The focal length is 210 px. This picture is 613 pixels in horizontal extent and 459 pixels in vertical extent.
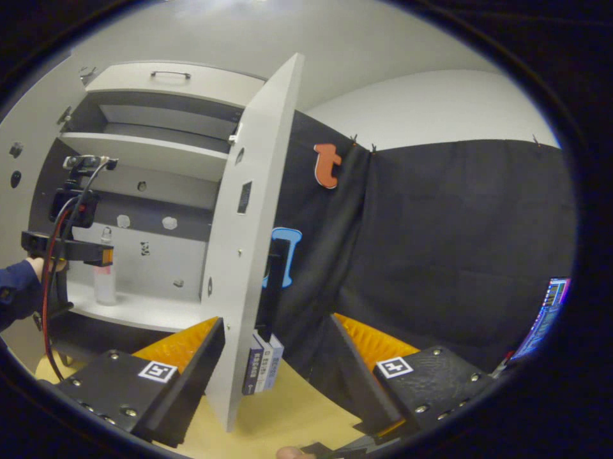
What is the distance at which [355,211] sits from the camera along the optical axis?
3.820 ft

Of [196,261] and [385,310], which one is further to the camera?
[385,310]

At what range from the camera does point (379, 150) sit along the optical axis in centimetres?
123.0

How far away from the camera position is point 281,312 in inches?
38.82

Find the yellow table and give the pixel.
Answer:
(284,414)

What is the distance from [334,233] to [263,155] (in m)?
0.931

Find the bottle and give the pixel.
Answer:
(105, 287)

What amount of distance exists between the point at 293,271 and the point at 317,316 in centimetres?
38.5

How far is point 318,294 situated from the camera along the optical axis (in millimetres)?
1116

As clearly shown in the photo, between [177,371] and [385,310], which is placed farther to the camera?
[385,310]

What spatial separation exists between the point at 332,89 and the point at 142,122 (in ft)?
6.150

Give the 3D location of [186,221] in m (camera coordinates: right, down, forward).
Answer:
(-0.415, -0.034, 0.623)

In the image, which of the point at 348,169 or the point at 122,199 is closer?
the point at 122,199

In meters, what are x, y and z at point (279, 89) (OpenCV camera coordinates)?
(-0.026, -0.217, 0.217)

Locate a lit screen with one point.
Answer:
(547, 312)

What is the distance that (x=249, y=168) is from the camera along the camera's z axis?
0.782 ft

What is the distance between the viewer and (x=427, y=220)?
0.874 meters

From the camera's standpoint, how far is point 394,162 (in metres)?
1.073

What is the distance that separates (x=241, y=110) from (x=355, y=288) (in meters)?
1.102

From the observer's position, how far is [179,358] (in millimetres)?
70
